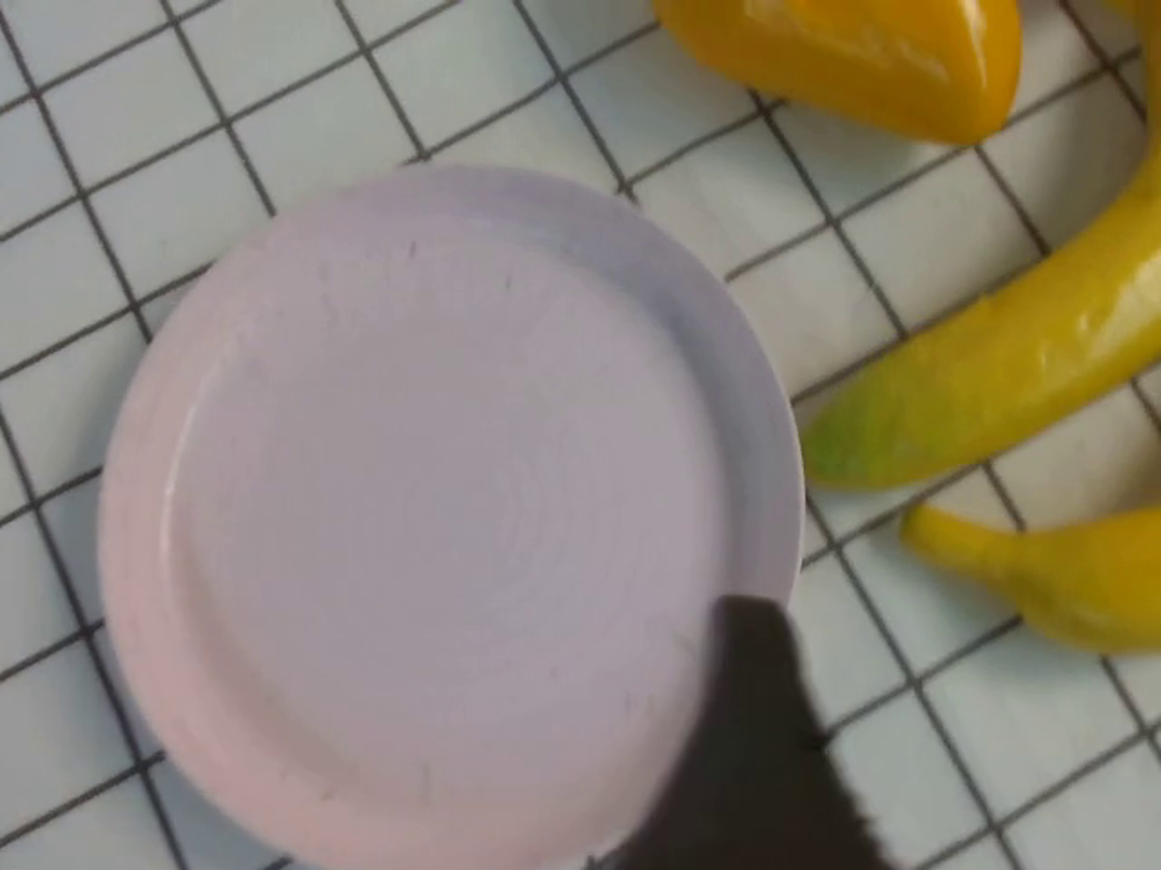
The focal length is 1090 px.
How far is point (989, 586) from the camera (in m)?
0.28
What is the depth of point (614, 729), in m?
0.29
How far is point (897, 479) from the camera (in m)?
0.28
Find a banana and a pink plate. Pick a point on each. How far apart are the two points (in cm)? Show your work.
Banana: pixel (1038, 348), depth ≈ 27.1 cm
Pink plate: pixel (454, 452), depth ≈ 30.9 cm
Difference across the image ≈ 15.0 cm
Depth difference = 30.9 - 27.1 = 3.8 cm
Distance = √(difference across the image² + depth difference²) = √(15.0² + 3.8²) = 15.5 cm
